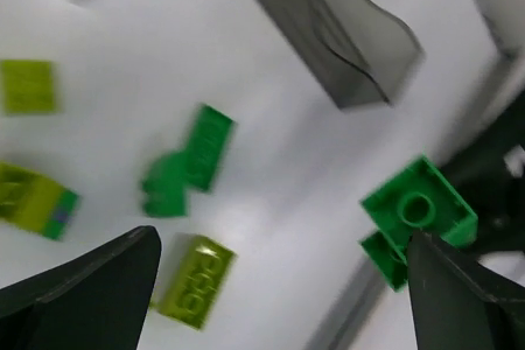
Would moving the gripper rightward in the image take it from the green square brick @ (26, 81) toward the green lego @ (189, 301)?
yes
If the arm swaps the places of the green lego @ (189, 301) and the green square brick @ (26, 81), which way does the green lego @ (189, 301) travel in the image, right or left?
left
